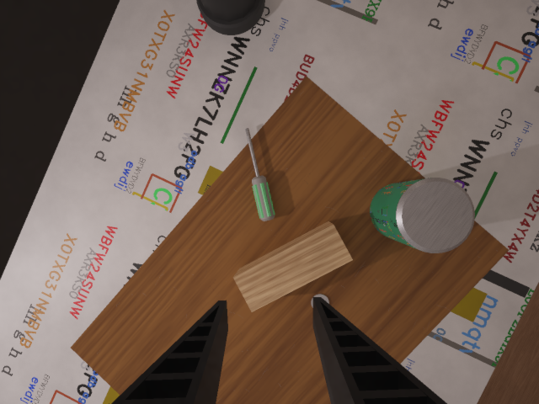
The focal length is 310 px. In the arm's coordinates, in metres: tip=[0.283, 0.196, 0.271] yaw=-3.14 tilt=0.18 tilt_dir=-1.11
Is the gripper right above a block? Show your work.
Block: at (291, 266)
Where the gripper would land: (284, 234)
Offset right in the image ≈ 0.009 m
Offset up in the image ≈ -0.032 m
Image right, in the arm's axes = (cos(yaw), sin(yaw)) = (cos(-3.14), sin(-3.14)) = (-1.000, -0.002)
Image up, in the arm's axes = (-sin(yaw), cos(yaw)) = (0.002, -1.000)
Move = offset right · image right + offset up · image up = 0.009 · (-1.000, -0.002) + (-0.032) · (0.002, -1.000) = (-0.009, 0.032) m
Goal = tip + move = (0.283, 0.196) + (-0.009, 0.032) = (0.274, 0.228) m
Distance to move = √((-0.009)² + 0.032²) = 0.033 m
Lined up (within 0.02 m)? 0.033 ≥ 0.02, so no
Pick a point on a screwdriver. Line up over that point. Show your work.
Screwdriver: at (260, 188)
Where the gripper would land: (284, 234)
Offset right in the image ≈ -0.029 m
Offset up in the image ≈ 0.062 m
Image right, in the arm's axes = (cos(yaw), sin(yaw)) = (cos(-3.14), sin(-3.14)) = (-1.000, -0.002)
Image up, in the arm's axes = (-sin(yaw), cos(yaw)) = (0.002, -1.000)
Move = offset right · image right + offset up · image up = -0.029 · (-1.000, -0.002) + 0.062 · (0.002, -1.000) = (0.029, -0.062) m
Goal = tip + move = (0.283, 0.196) + (0.029, -0.062) = (0.312, 0.134) m
Distance to move = √(0.029² + (-0.062)²) = 0.068 m
Lined up before the move (within 0.02 m)? 0.068 ≥ 0.02, so no
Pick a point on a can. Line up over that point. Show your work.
Can: at (424, 214)
Where the gripper would land: (284, 234)
Offset right in the image ≈ 0.137 m
Offset up in the image ≈ 0.030 m
Image right, in the arm's axes = (cos(yaw), sin(yaw)) = (cos(-3.14), sin(-3.14)) = (-1.000, -0.002)
Image up, in the arm's axes = (-sin(yaw), cos(yaw)) = (0.002, -1.000)
Move = offset right · image right + offset up · image up = 0.137 · (-1.000, -0.002) + 0.030 · (0.002, -1.000) = (-0.137, -0.030) m
Goal = tip + move = (0.283, 0.196) + (-0.137, -0.030) = (0.146, 0.166) m
Distance to move = √((-0.137)² + (-0.030)²) = 0.140 m
Lined up before the move (within 0.02 m)? 0.140 ≥ 0.02, so no
